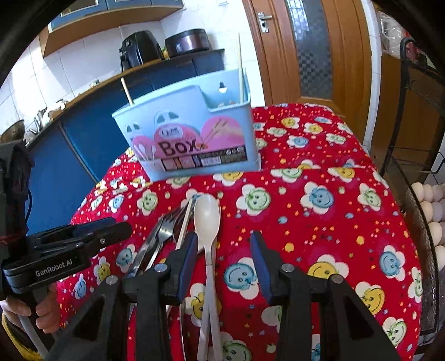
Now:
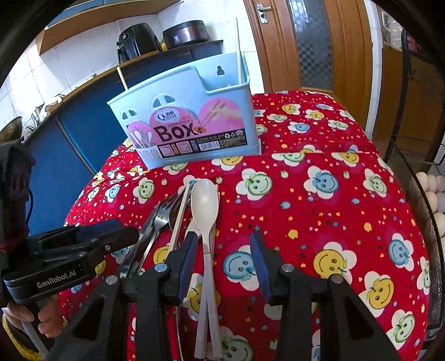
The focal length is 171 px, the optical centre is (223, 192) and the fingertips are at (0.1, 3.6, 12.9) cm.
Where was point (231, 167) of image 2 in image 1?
[232, 182]
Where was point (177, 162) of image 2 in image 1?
[180, 175]
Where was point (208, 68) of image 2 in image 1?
[211, 84]
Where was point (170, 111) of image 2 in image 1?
[174, 128]
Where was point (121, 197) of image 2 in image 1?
[125, 208]
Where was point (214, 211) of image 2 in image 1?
[215, 225]
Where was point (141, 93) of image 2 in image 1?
[145, 109]
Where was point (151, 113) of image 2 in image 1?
[155, 129]
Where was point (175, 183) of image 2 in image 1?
[178, 196]
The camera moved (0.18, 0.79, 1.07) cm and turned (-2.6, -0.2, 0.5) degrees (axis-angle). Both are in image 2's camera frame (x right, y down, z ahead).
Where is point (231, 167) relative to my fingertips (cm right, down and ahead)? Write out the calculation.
Same point in image 1: (232, 182)
Lens distortion: small
With the camera's turn undone = (232, 182) rotated by (2.6, 0.2, -0.5) degrees = (233, 174)
Disparity in y = 174 - 167 = 7 px, too small to triangulate
Estimated depth ≈ 19.8 cm
Right of the camera = (x - centre x) × depth / focal length = (231 - 223) × 19.8 / 171 = 0.9 cm
Down from the camera = (y - centre y) × depth / focal length = (167 - 192) × 19.8 / 171 = -2.9 cm
Offset = (right, down, depth) - fingertips = (0.9, -2.9, 19.8) - (0.1, 3.6, 12.9) = (0.8, -6.5, 6.9) cm
Between the fingers? no
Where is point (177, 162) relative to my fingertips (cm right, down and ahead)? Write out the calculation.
Same point in image 1: (180, 175)
Lens distortion: small
With the camera's turn undone = (180, 175) rotated by (2.6, 0.2, -0.5) degrees = (180, 168)
Disparity in y = 168 - 162 = 6 px, too small to triangulate
Estimated depth ≈ 23.8 cm
Right of the camera ≈ -6.5 cm
Down from the camera ≈ -4.4 cm
Offset = (right, down, depth) - fingertips = (-6.5, -4.4, 23.8) - (0.1, 3.6, 12.9) = (-6.6, -8.0, 10.9) cm
Between the fingers? no
